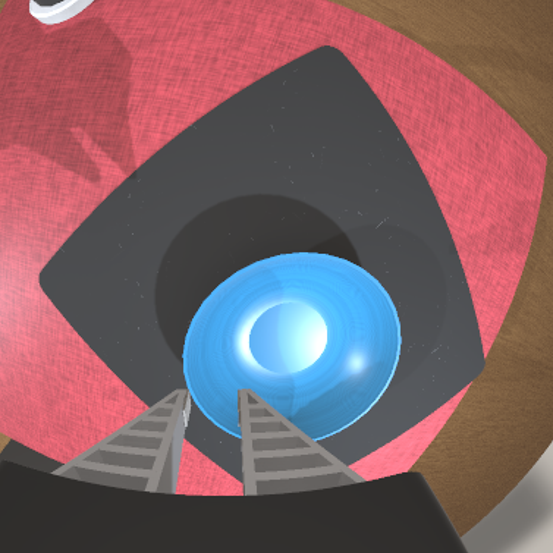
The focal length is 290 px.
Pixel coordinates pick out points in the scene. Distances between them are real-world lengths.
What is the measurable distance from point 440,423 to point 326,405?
0.774 ft

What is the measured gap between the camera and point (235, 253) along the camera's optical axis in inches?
9.92

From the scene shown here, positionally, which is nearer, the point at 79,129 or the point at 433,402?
the point at 79,129

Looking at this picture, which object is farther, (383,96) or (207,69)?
(383,96)

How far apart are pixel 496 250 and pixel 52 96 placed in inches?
20.71

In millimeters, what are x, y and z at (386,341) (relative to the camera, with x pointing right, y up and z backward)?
(102, -57, -247)

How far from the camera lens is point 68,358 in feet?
0.84

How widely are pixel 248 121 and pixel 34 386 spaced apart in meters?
0.40

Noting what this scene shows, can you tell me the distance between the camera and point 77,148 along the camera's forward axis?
8.15 inches

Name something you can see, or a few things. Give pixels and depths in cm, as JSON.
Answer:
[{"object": "bowl", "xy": [294, 342], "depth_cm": 27.7}]

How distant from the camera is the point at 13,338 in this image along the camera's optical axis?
0.786ft

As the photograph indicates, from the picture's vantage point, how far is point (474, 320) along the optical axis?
1.014 feet

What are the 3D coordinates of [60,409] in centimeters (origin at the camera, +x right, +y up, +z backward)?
(-27.9, -17.3, -27.1)

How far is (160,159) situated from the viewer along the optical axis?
0.22 m

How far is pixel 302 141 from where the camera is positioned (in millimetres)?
235

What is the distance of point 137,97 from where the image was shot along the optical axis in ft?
0.67

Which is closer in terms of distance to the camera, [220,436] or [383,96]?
[383,96]

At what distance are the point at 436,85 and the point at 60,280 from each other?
1.468ft
